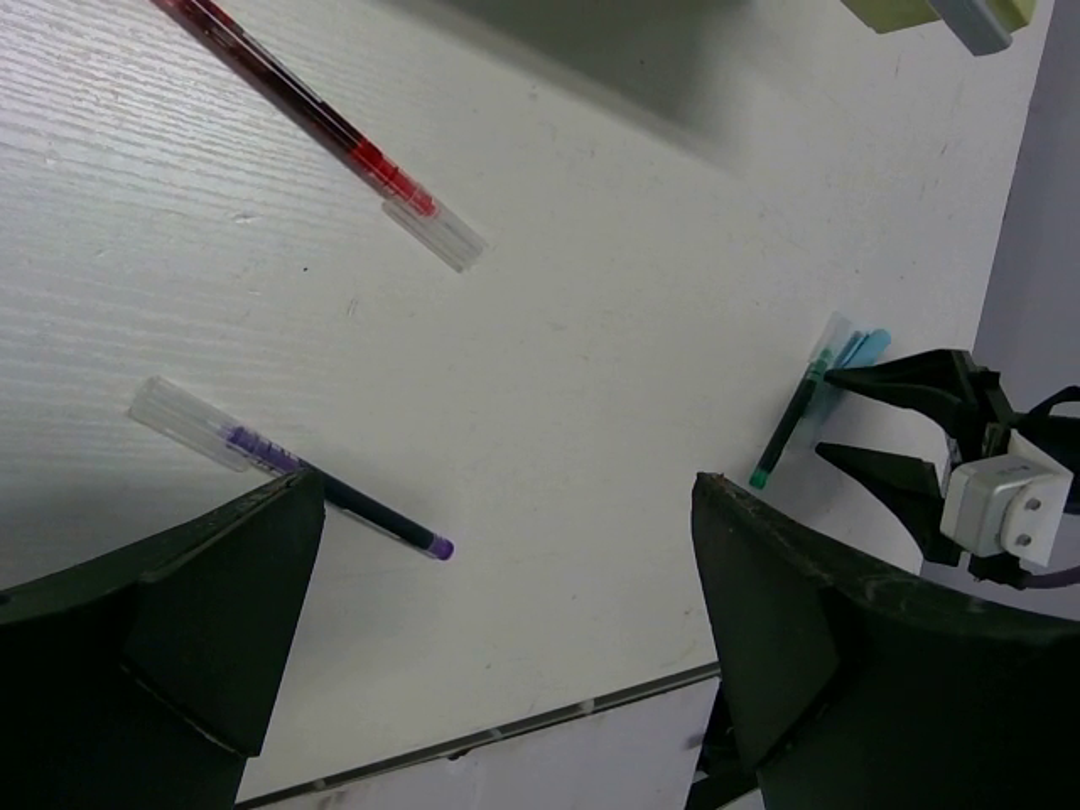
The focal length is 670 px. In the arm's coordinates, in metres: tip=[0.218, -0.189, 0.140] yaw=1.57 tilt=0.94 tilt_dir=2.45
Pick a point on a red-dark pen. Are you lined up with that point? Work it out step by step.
Red-dark pen: at (321, 127)
Spot straight below the gripper: (292, 402)
Gap right in the picture ≈ 0.015 m
Gap up in the picture ≈ 0.096 m
Picture right, in the arm's axes = (cos(yaw), sin(yaw)) = (cos(1.57), sin(1.57)) = (0.001, 1.000)
Picture up, in the arm's axes = (-sin(yaw), cos(yaw)) = (-1.000, 0.001)
Move = gap right * picture right + gap up * picture up = 0.015 * (0.001, 1.000) + 0.096 * (-1.000, 0.001) = (-0.096, 0.015) m
Target = tip + move = (0.218, -0.189) + (-0.096, 0.015) = (0.122, -0.174) m
Length of the move = sqrt((-0.096)^2 + 0.015^2) = 0.097 m
Lined up (within 0.02 m)? 0.097 >= 0.02, so no
